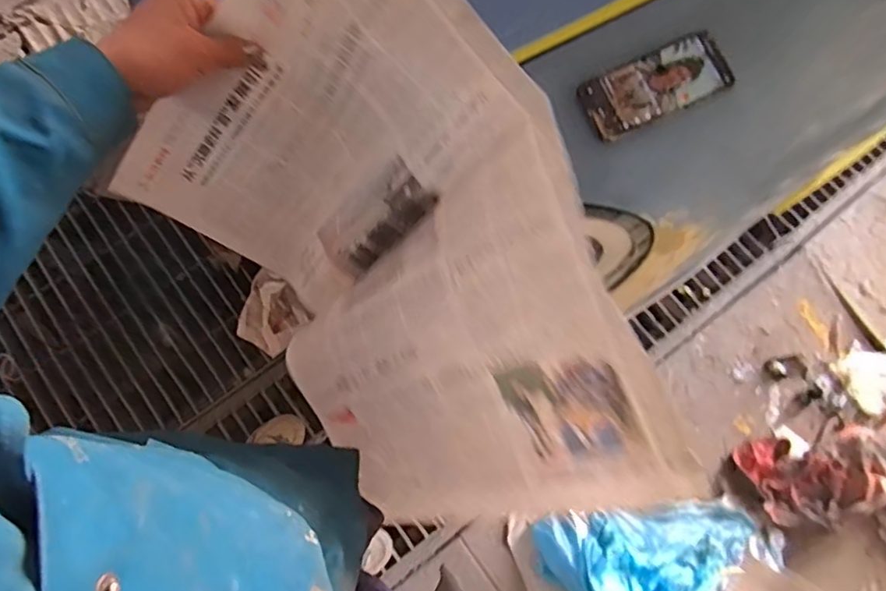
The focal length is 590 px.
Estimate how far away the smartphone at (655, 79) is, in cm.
66.9
